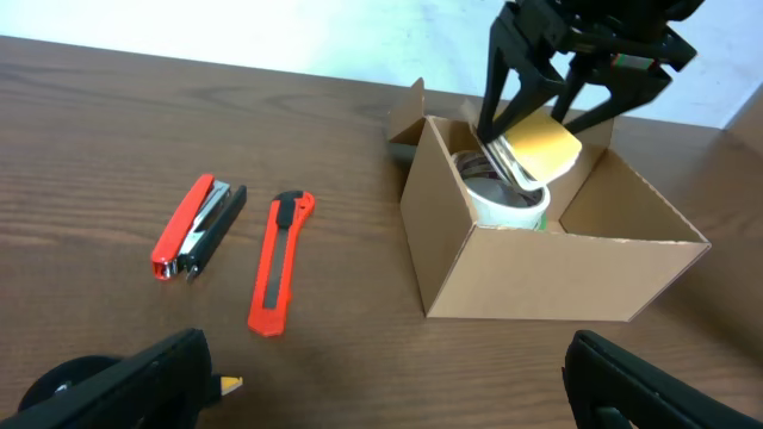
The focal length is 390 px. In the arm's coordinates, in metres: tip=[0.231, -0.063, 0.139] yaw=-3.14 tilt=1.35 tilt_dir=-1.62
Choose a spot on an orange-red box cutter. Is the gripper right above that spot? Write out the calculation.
Orange-red box cutter: pixel (292, 206)
Spot straight below the gripper: below the picture
Gap right in the picture ≈ -0.052 m
Gap up in the picture ≈ 0.214 m
Picture right, in the arm's axes = (cos(yaw), sin(yaw)) = (cos(-3.14), sin(-3.14)) = (-1.000, -0.002)
Picture up, in the arm's axes = (-sin(yaw), cos(yaw)) = (0.002, -1.000)
Move = gap right × picture right + gap up × picture up = -0.052 × (-1.000, -0.002) + 0.214 × (0.002, -1.000) = (0.052, -0.214) m
Goal = tip + move = (0.231, -0.063) + (0.052, -0.214) = (0.283, -0.277) m
Length of the move = √(0.052² + (-0.214)²) = 0.220 m
Lined up (within 0.02 m)? 0.220 ≥ 0.02, so no
